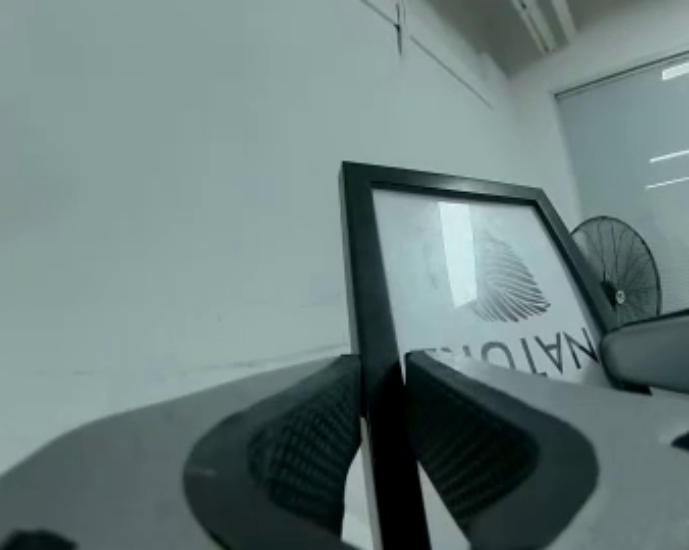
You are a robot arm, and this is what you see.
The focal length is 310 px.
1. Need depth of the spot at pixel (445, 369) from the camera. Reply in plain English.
The spot at pixel (445, 369) sits 3.7 in from the camera.
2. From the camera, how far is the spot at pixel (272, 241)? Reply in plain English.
From where the picture was taken, the spot at pixel (272, 241) is about 24.6 in away.
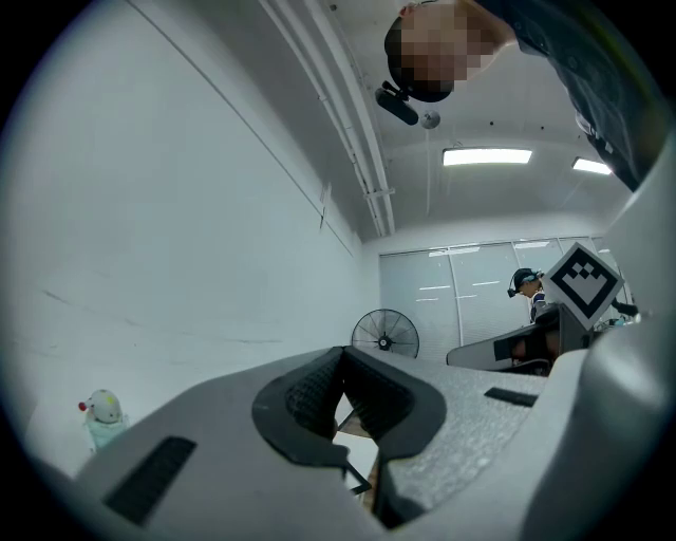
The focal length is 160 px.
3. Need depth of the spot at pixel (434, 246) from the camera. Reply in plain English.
The spot at pixel (434, 246) sits 88.3 in from the camera.
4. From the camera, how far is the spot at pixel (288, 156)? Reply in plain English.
From where the picture was taken, the spot at pixel (288, 156) is about 42.9 in away.
